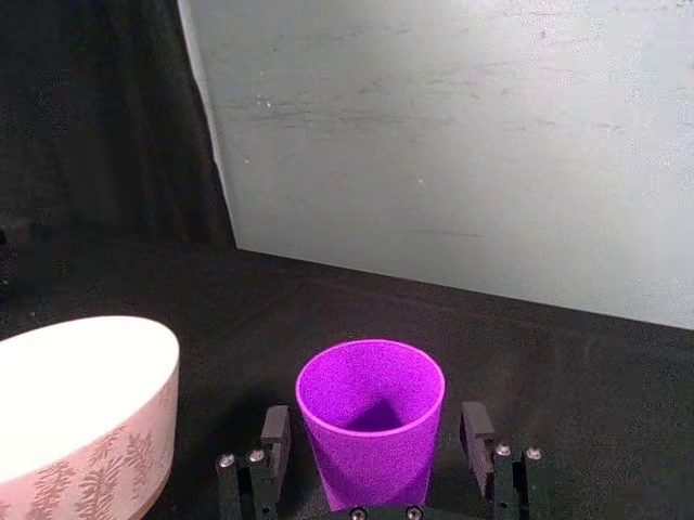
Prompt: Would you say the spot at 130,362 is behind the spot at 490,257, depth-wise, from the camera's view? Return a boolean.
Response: false

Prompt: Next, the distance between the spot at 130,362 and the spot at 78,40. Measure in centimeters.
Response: 70.6

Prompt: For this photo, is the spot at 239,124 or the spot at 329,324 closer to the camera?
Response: spot at 329,324

